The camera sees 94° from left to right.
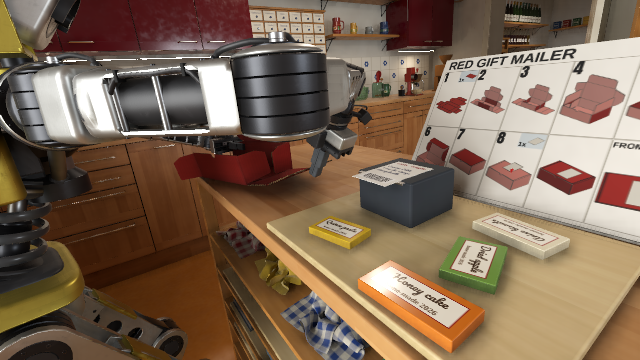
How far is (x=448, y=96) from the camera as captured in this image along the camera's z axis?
26.50 inches

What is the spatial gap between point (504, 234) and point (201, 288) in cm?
180.4

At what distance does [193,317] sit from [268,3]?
2.557m

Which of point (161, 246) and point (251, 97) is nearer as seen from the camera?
point (251, 97)

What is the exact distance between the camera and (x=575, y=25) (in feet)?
17.256

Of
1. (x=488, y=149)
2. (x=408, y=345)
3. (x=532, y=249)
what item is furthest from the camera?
(x=488, y=149)

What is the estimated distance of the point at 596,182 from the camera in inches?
17.39

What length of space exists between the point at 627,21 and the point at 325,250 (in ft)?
11.752

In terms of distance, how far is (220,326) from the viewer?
150.1 centimetres

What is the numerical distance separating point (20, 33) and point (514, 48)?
636.5 cm

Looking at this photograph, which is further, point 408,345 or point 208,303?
point 208,303

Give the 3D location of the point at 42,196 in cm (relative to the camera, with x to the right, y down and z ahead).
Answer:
(-47.7, 2.8, 51.2)

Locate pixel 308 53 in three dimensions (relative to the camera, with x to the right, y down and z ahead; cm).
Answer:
(-0.9, -10.4, 24.4)

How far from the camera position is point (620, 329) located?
0.276 metres

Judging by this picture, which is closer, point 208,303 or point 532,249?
point 532,249

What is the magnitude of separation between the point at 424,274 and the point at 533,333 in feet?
0.376

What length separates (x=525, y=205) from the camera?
19.79 inches

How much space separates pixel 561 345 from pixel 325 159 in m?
0.469

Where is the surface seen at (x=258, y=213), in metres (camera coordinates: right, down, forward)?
(-0.125, 0.068, 0.604)

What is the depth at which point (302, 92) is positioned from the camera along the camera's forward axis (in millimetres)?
249

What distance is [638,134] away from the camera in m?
0.421

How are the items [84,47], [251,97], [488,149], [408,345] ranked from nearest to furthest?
[251,97], [408,345], [488,149], [84,47]

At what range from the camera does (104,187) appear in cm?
176.9
